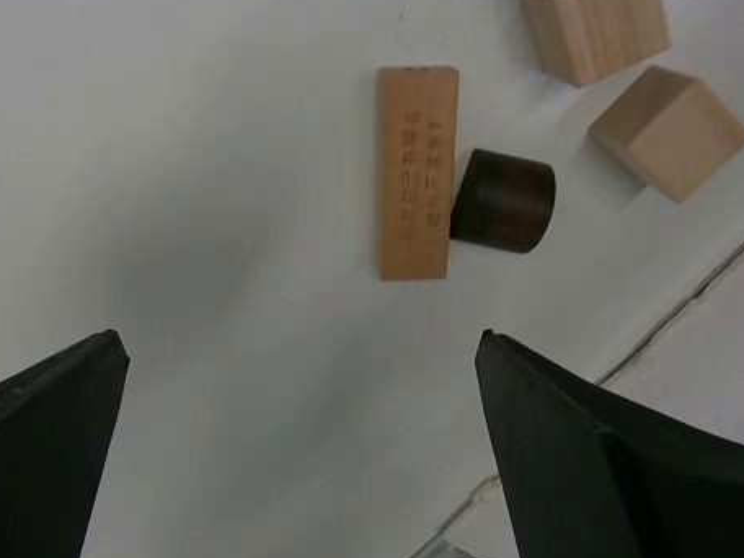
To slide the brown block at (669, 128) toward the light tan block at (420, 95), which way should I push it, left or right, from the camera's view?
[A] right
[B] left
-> [B] left
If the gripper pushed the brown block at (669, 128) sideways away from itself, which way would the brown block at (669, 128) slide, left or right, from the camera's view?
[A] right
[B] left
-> [A] right
